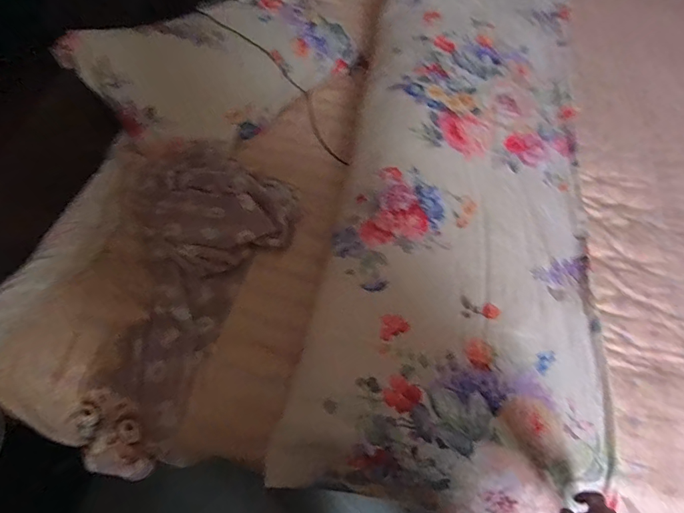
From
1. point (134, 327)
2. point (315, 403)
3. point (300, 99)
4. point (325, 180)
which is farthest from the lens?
point (300, 99)

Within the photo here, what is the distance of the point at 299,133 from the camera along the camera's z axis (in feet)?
3.60

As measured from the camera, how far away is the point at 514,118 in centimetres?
102.0

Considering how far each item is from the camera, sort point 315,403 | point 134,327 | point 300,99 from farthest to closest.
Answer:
point 300,99
point 134,327
point 315,403

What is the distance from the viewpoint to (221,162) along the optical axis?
91.9 centimetres

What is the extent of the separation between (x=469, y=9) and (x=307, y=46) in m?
0.49

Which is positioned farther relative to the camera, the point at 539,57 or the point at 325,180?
the point at 539,57

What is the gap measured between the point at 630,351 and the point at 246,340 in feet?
2.43

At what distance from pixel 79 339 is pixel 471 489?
0.74 m

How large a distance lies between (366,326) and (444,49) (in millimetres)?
771

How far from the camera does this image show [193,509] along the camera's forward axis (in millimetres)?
1078

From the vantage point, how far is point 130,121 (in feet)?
3.02

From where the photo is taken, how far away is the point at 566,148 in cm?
103.1

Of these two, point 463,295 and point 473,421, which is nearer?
point 473,421

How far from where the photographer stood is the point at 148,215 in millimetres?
837

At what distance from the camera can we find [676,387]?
0.79 metres

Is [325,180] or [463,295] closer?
[463,295]

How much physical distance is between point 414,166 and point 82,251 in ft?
2.28

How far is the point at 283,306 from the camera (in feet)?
2.75

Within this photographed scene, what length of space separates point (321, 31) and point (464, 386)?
992 mm

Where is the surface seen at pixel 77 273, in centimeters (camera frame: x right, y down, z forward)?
(-51.4, 3.3, 76.7)

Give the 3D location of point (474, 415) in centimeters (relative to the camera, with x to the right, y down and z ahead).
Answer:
(21.9, 26.7, 70.4)

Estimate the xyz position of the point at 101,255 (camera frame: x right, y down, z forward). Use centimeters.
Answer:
(-48.4, -0.1, 79.6)
